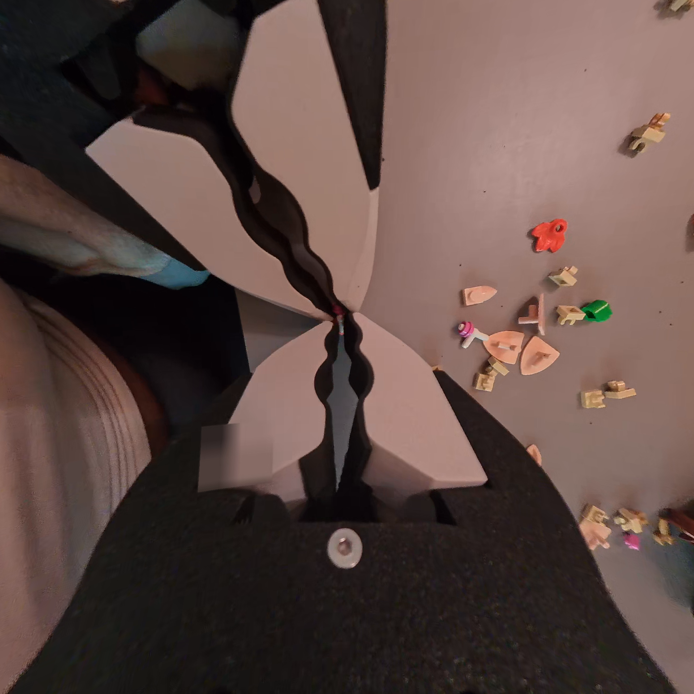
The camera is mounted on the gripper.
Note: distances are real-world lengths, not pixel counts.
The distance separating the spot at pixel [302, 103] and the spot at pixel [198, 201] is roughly four centimetres.
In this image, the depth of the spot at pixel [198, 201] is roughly eight centimetres.
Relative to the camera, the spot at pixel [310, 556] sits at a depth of five centimetres.
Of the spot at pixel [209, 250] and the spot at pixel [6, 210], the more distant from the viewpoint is the spot at pixel [6, 210].
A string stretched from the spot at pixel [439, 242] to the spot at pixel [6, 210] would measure nineteen centimetres.
